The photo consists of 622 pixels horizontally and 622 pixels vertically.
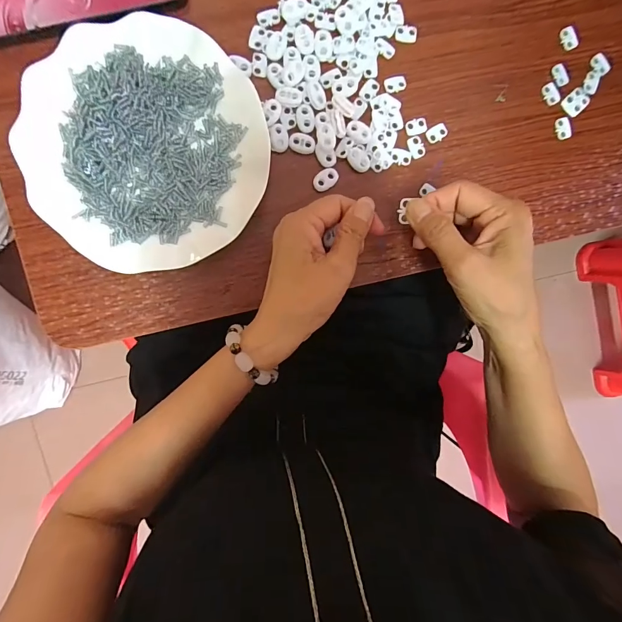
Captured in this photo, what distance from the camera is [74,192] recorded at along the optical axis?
28.4 cm

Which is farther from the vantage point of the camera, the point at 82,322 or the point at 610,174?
the point at 610,174

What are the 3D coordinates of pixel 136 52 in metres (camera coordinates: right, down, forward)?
(-0.135, -0.200, 0.281)

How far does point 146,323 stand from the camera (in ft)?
1.032

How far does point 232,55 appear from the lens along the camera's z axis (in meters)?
0.296

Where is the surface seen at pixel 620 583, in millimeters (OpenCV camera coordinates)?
(212, 187, 248)

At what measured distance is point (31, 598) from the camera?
0.220m

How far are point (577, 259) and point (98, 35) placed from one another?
3.407 ft

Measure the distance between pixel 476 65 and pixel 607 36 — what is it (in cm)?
12.3

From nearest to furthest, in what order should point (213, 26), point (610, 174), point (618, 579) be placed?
point (618, 579), point (213, 26), point (610, 174)

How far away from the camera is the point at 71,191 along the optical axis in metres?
0.283

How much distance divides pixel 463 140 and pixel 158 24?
0.871 ft

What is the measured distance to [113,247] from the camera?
28.7 centimetres

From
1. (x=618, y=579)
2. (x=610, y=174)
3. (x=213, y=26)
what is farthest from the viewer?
(x=610, y=174)

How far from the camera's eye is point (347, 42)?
0.304 m

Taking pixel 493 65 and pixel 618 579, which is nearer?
pixel 618 579

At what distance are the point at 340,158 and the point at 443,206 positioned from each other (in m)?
0.104

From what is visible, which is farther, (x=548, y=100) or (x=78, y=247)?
(x=548, y=100)

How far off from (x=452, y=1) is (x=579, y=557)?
1.515 ft

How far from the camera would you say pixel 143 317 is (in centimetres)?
31.4

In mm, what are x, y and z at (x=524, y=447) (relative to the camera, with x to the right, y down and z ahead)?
(181, 115, 307)

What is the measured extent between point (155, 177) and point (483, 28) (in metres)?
0.314

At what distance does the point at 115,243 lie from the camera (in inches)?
11.34
